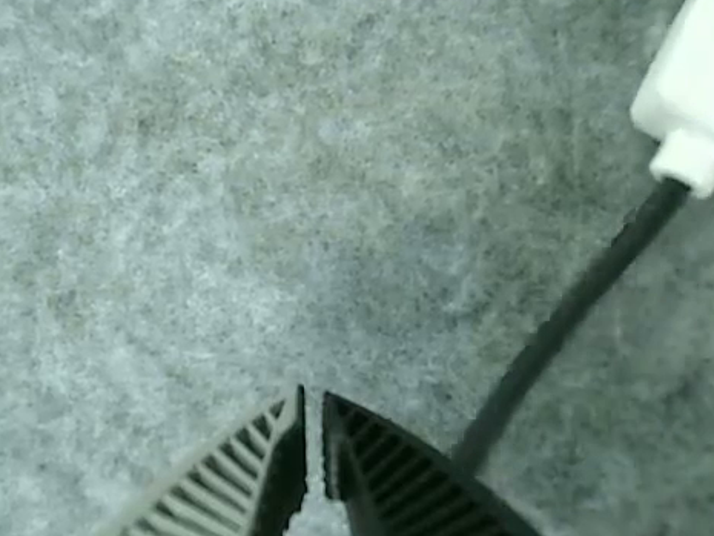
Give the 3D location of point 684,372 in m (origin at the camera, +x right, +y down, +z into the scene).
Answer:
(0.055, 0.017, 0.115)

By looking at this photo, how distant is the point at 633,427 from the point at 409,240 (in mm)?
49

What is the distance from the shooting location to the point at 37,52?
0.126 metres

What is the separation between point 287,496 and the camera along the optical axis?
0.334 feet

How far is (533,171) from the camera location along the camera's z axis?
0.116 m

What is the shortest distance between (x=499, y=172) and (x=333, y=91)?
31mm

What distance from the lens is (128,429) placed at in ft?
0.411

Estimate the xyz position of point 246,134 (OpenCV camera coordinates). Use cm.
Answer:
(-1.9, -2.3, 12.2)

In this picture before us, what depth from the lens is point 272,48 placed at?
0.121 metres

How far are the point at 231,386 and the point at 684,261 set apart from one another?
80 mm

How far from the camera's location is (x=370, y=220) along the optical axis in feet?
0.392

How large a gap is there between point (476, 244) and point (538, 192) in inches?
0.52

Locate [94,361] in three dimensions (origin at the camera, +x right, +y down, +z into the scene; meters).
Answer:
(-0.047, 0.017, 0.126)

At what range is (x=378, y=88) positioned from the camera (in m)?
0.119

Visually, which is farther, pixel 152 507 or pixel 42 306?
pixel 42 306

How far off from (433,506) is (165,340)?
5.9 cm

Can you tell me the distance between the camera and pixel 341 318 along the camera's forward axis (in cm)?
12.0

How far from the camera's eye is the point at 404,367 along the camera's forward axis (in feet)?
0.391

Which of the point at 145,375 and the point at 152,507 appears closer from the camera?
the point at 152,507

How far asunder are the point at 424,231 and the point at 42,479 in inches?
3.24

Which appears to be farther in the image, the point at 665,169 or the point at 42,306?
the point at 42,306
